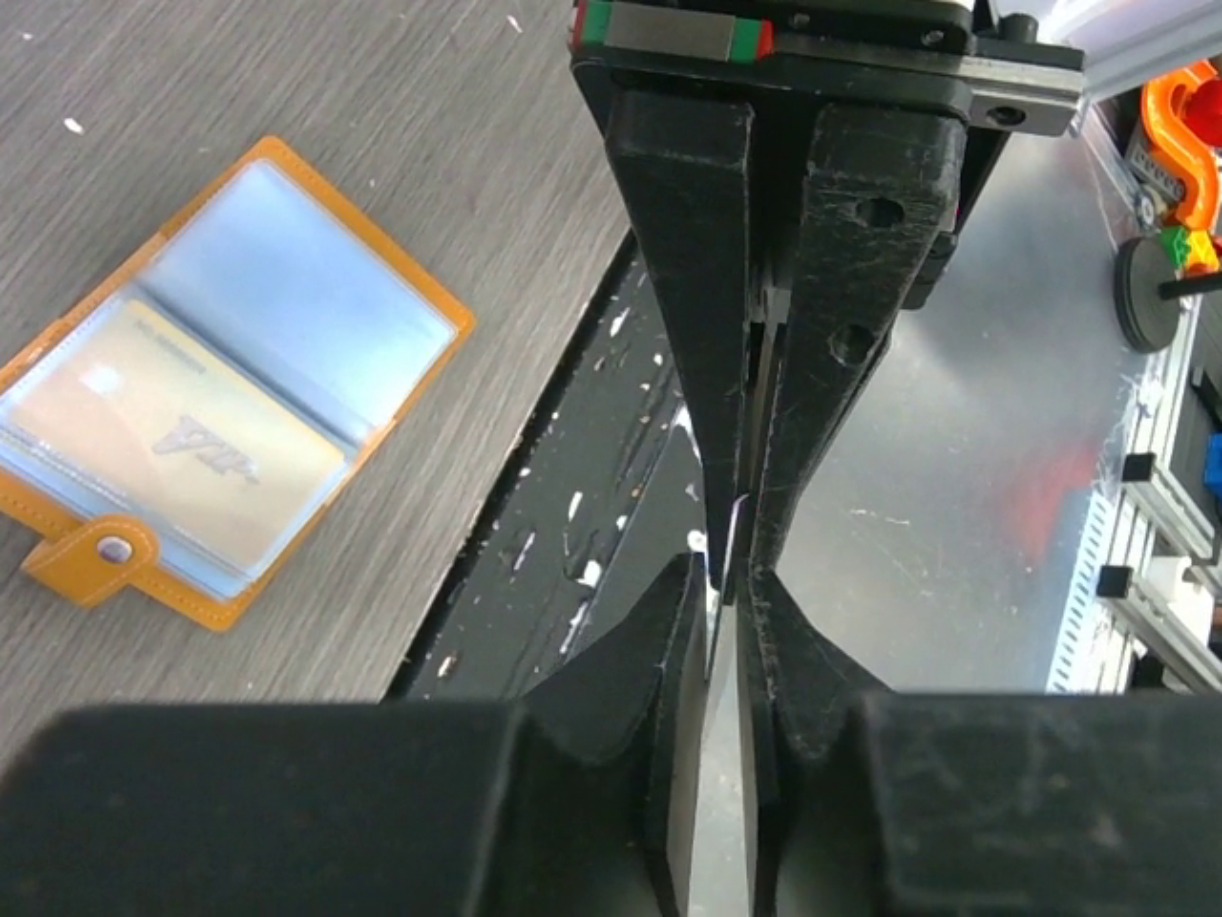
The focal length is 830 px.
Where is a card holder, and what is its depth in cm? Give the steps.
Pixel: (167, 438)
Endpoints: (35, 576), (364, 217)
Size in the image = sqrt((364 - 35)^2 + (576 - 217)^2) = 487 px
True size ≈ 16.9 cm
Distance from the camera = focal length * true size / size in the image = 830 * 16.9 / 487 = 28.8 cm
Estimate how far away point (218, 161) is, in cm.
30.4
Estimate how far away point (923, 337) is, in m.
0.57
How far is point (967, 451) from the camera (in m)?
0.60
